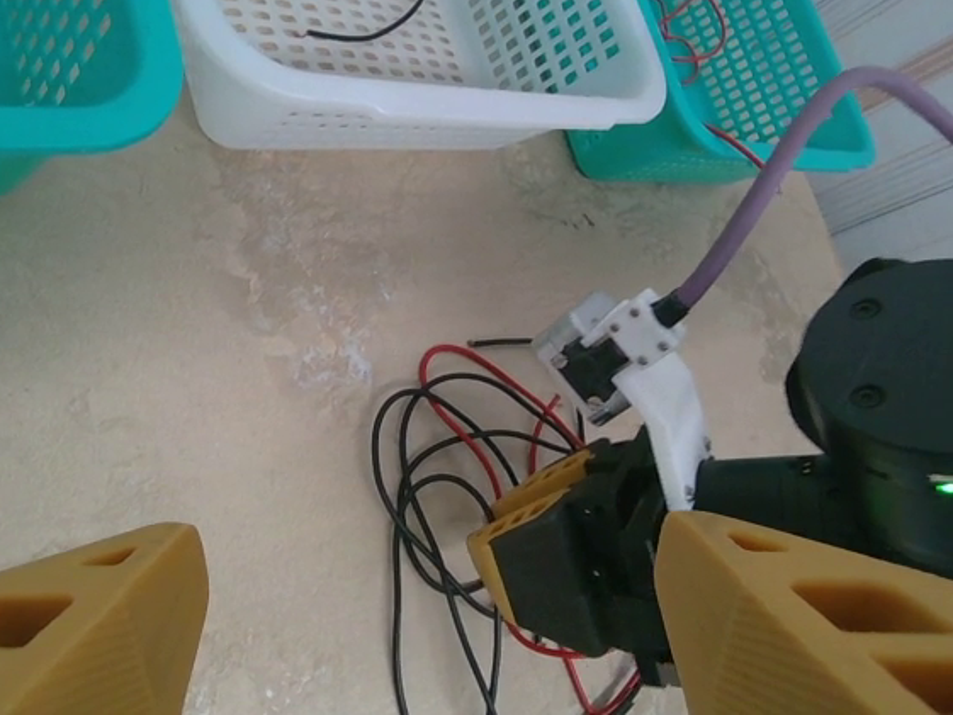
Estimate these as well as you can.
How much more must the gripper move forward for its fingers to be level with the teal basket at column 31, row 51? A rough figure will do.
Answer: approximately 20 cm
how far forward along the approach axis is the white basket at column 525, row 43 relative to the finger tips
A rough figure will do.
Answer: approximately 37 cm
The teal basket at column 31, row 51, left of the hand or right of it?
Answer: left
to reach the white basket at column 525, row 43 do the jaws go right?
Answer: yes
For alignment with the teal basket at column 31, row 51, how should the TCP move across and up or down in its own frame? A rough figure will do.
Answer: left 15 cm; up 5 cm
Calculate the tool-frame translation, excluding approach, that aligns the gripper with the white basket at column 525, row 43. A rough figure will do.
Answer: right 6 cm; up 4 cm
